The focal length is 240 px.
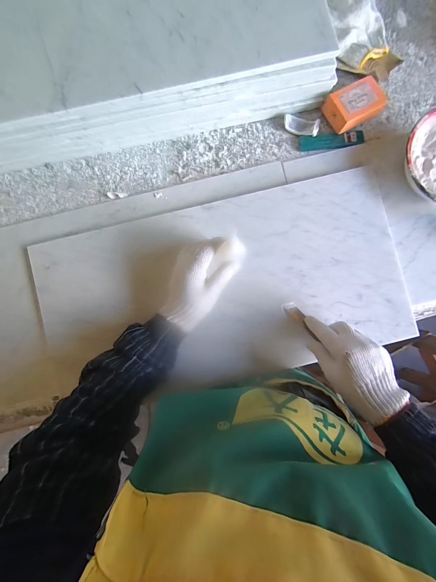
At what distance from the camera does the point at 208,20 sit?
13.88 inches

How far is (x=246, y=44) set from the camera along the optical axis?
35.4 centimetres

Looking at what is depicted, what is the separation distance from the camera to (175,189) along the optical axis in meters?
0.427

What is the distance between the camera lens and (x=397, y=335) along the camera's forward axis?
405 millimetres

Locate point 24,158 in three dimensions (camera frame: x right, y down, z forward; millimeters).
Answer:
(-325, -223, 403)

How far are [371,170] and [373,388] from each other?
36.0 cm

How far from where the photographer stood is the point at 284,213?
0.409 metres

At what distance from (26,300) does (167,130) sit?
38.1 centimetres

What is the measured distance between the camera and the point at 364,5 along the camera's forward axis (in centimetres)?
42.6

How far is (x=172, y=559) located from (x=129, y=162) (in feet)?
1.654

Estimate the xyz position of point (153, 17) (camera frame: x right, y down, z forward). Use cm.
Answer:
(-9.4, -40.0, 35.0)

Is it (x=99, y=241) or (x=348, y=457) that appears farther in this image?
(x=99, y=241)

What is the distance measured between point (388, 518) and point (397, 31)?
2.419 ft

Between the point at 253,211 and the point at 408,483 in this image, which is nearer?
the point at 408,483

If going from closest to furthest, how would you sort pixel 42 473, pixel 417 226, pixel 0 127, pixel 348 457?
pixel 42 473
pixel 348 457
pixel 0 127
pixel 417 226

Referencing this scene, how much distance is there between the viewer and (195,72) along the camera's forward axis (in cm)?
34.9

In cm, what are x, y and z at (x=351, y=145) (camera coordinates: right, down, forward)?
(24.2, -26.3, 43.3)

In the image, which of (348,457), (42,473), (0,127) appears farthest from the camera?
(0,127)

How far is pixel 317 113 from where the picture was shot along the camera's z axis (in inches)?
17.39

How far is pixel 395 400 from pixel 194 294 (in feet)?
0.940

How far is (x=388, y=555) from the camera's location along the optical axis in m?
0.146

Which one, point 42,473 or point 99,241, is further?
point 99,241

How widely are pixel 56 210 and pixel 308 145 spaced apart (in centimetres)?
46.7
